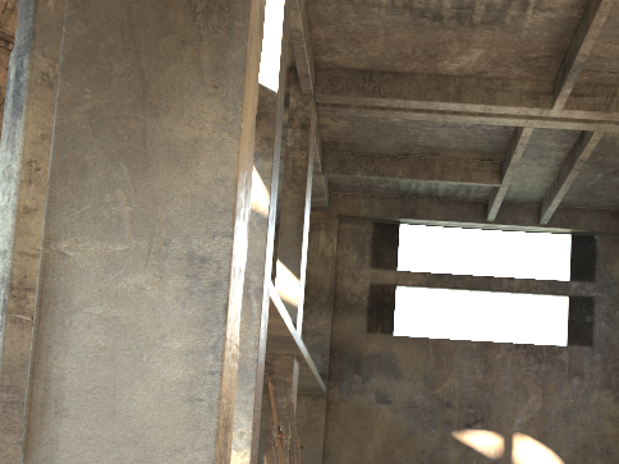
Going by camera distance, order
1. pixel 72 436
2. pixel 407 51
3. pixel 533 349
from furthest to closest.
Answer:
1. pixel 533 349
2. pixel 407 51
3. pixel 72 436

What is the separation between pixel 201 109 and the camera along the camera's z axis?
6719 millimetres

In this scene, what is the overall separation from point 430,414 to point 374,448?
1741mm

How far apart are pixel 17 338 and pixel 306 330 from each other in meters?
22.4

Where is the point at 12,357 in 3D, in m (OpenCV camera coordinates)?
(-1.98, 0.84, 7.62)

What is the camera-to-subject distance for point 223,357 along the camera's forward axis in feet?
21.0

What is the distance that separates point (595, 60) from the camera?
20.3m

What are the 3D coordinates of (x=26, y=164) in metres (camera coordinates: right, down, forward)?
(-1.91, -0.45, 7.88)

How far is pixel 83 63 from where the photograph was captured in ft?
22.4

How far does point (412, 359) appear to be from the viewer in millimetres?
29866

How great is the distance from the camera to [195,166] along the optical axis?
21.8 feet

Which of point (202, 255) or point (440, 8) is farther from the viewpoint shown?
point (440, 8)

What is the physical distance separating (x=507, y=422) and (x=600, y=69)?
1182cm

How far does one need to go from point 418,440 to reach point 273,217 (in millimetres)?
16630

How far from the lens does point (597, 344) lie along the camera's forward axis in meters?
29.6

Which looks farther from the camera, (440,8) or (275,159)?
(440,8)

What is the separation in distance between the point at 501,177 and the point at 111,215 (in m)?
20.8

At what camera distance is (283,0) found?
46.7 ft

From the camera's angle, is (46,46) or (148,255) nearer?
(148,255)

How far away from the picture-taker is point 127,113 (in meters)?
6.74

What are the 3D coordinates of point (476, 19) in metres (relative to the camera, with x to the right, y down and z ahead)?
(2.80, -3.52, 19.04)

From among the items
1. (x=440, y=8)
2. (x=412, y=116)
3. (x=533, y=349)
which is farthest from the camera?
(x=533, y=349)

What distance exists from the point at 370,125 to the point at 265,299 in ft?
38.7
